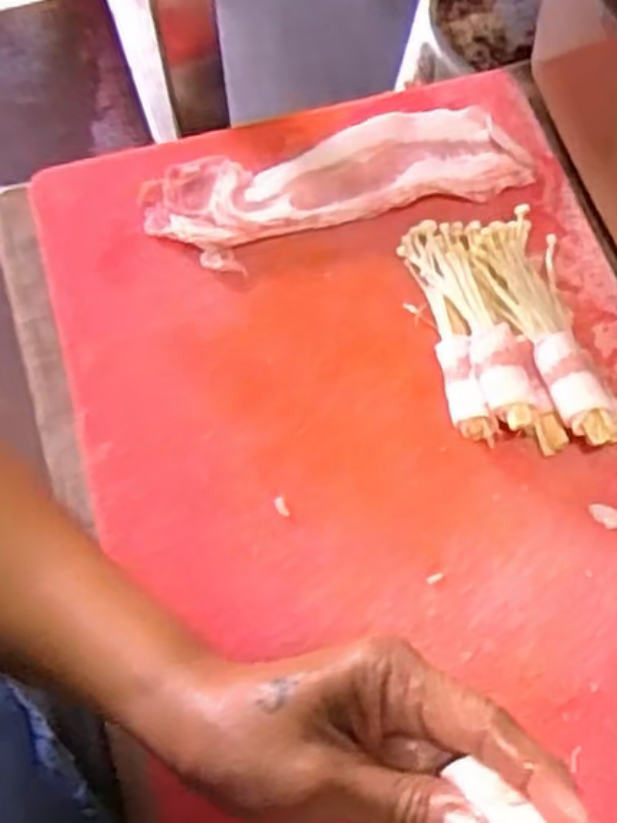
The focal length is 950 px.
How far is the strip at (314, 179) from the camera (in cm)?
50.0
